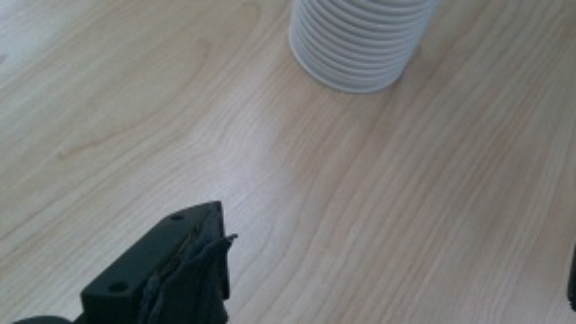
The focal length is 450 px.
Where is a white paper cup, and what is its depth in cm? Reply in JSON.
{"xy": [361, 15], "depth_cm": 20.7}
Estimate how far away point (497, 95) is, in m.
0.28
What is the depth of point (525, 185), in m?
0.26
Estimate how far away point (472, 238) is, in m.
0.24
